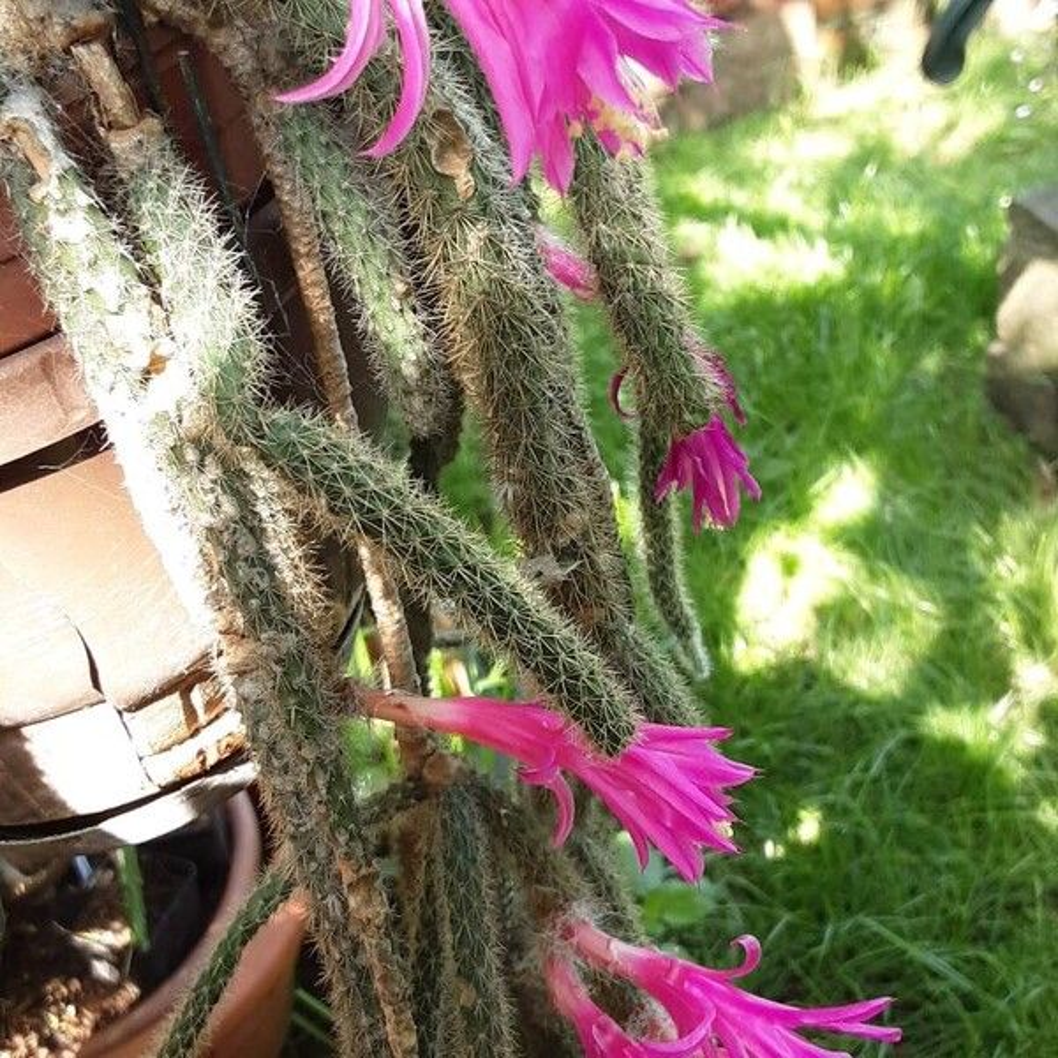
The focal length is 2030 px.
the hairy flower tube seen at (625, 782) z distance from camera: 43.9 cm
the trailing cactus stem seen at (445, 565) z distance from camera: 39.4 cm
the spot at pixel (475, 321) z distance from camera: 42.2 cm
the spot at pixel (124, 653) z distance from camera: 46.0 cm
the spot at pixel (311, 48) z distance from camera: 40.8 cm
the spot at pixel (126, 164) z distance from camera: 39.8 cm
